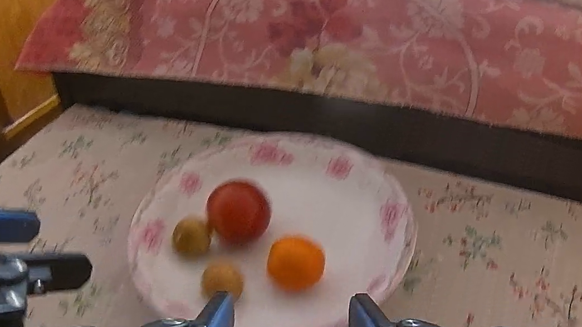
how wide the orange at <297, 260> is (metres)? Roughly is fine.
0.03 m
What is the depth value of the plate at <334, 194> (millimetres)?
297 mm
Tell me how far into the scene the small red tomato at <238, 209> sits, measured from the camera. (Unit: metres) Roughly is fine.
0.26 m
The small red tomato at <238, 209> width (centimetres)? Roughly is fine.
4 cm
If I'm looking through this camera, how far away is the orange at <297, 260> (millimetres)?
232 mm
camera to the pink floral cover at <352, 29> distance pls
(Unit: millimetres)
300 mm
